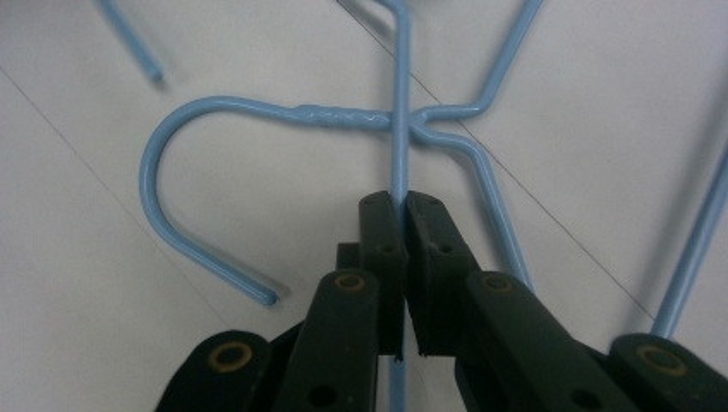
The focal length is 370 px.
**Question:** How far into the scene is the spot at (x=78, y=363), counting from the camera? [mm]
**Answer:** Depth: 110mm.

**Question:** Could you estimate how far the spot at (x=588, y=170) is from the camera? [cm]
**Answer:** Roughly 11.1cm from the viewpoint.

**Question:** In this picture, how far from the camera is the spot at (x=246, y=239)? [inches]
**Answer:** About 4.4in.

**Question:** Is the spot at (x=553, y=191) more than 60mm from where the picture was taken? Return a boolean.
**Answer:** True

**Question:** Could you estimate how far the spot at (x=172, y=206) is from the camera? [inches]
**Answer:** I'd say 4.4in.

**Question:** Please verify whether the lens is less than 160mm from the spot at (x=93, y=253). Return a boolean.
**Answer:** True

